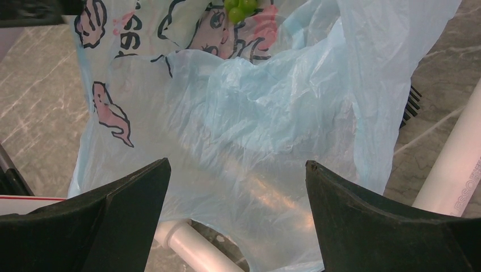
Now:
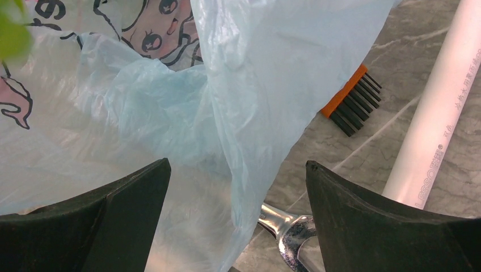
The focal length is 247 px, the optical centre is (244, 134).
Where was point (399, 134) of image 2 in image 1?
[436, 144]
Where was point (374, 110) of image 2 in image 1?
[411, 118]
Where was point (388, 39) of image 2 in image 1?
[433, 49]
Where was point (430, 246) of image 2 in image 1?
on the gripper
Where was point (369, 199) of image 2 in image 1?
on the gripper
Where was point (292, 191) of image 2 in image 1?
hidden
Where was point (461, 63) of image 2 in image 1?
out of view
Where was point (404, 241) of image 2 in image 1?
on the gripper
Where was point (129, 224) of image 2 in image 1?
on the gripper
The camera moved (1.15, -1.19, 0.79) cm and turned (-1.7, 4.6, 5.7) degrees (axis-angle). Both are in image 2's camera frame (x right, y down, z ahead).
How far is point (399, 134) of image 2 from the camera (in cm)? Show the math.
Same point in image 1: (436, 144)
Lens distortion: small
Corrected for the turn = (436, 144) rotated by (1.7, -4.6, -5.7) degrees = (406, 119)
Parallax in y = 119 - 134 = -15 px
Pixels from centre = 119 - 134 = -15 px
Depth = (focal length × move down - pixels from centre × move ahead) / parallax = (247 × (-1.19) - (-15) × 0.79) / (-15) = (-293.93 - (-11.85)) / (-15) = -282.08 / (-15) = 18.8 cm
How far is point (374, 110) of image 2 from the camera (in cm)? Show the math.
Same point in image 1: (411, 118)
Lens distortion: small
Corrected for the turn = (411, 118) rotated by (1.7, -4.6, -5.7) degrees = (381, 97)
Parallax in y = 97 - 110 = -13 px
Pixels from centre = 97 - 134 = -37 px
Depth = (focal length × move down - pixels from centre × move ahead) / parallax = (247 × (-1.19) - (-37) × 0.79) / (-13) = (-293.93 - (-29.23)) / (-13) = -264.7 / (-13) = 20.4 cm
